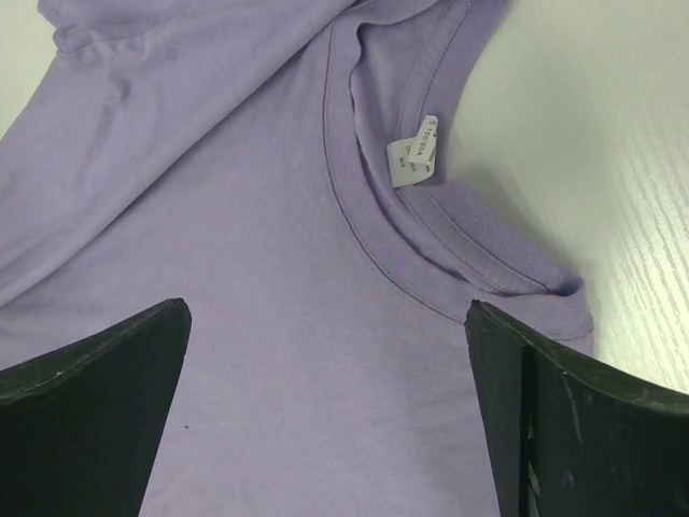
**Question:** Please compare the collar at x=405, y=232 and point x=313, y=437 and say which is nearer to the camera.
**Answer:** the collar at x=405, y=232

**Question:** Please compare point x=331, y=195 and point x=584, y=438 and say which is nearer to the camera.
**Answer:** point x=584, y=438

**Question:** Please compare point x=41, y=191 and point x=409, y=184 and say which is nearer to the camera.
**Answer:** point x=409, y=184

**Question:** Please compare point x=33, y=204 and point x=150, y=451 and say which is nearer to the camera.
**Answer:** point x=150, y=451

